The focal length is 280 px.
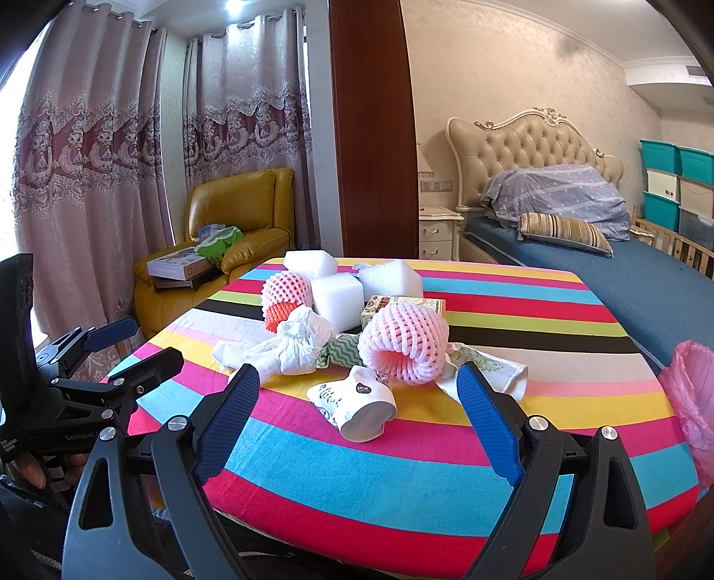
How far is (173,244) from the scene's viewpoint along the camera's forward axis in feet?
5.629

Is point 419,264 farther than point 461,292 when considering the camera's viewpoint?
Yes

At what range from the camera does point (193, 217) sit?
5.594ft

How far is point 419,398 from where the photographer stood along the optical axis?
0.260 m

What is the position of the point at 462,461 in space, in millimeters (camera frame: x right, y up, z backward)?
(85, -140, -186)

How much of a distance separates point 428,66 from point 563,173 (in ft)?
4.380

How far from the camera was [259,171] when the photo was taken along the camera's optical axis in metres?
1.737

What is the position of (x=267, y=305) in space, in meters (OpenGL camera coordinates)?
(-0.136, -0.018, -0.391)

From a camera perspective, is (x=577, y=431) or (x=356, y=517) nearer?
(x=356, y=517)

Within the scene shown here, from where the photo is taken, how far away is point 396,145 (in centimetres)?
82.3

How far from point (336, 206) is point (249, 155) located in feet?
2.928

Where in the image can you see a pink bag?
(690, 397)

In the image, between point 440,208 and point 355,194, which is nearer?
point 355,194

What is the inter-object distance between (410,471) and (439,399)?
8.9cm

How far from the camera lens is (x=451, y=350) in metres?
0.254

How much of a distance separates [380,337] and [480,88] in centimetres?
241.0

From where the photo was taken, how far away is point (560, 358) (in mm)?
276

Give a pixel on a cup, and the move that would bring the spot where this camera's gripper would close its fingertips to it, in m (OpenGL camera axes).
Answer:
(357,404), offset (-0.003, -0.050, -0.073)

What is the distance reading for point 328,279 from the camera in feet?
1.268
